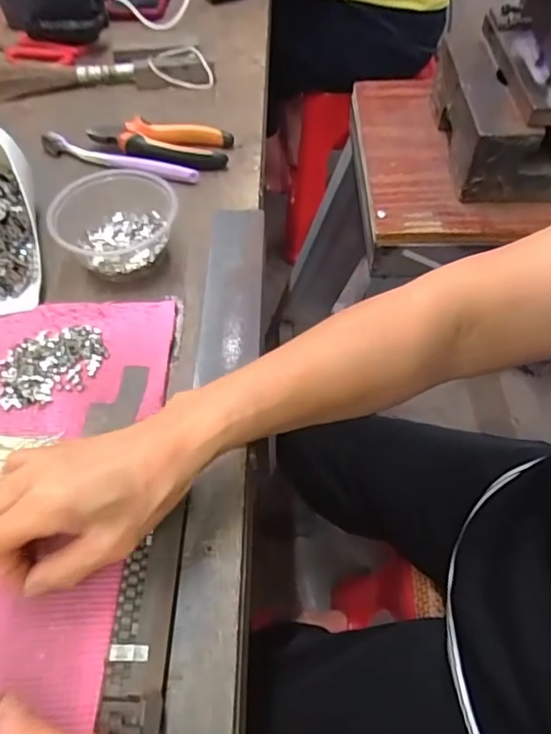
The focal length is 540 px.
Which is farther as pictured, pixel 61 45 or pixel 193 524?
pixel 61 45

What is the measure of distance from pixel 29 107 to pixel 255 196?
32.9 centimetres

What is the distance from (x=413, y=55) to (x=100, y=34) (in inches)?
27.84

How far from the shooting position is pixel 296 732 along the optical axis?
494 millimetres

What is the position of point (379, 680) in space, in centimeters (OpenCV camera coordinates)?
(9.9, 29.7, 51.3)

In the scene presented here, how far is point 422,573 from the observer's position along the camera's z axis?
568 mm

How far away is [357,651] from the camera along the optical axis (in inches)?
20.66

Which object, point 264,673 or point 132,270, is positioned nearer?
point 132,270

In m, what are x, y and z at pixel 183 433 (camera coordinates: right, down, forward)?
(-0.051, 0.037, 0.303)

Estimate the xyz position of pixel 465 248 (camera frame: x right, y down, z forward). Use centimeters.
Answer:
(20.0, -12.6, 57.7)

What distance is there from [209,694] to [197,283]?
31.7 cm

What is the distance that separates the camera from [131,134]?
0.567m

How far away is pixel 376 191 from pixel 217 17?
39.3 centimetres

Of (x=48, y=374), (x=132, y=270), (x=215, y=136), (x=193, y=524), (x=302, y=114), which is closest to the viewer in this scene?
(x=193, y=524)

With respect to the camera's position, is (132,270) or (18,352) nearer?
(18,352)

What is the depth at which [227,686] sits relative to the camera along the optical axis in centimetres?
30.1

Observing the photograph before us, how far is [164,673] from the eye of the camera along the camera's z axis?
0.973 ft

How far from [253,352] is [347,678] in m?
0.331

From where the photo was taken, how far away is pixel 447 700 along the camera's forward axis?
0.496m

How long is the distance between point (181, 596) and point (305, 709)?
10.39 inches

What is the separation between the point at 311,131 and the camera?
1.344 metres

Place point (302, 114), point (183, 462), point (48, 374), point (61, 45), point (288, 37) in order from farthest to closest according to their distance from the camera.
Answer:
point (302, 114) > point (288, 37) > point (61, 45) > point (48, 374) > point (183, 462)

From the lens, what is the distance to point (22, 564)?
0.957 ft
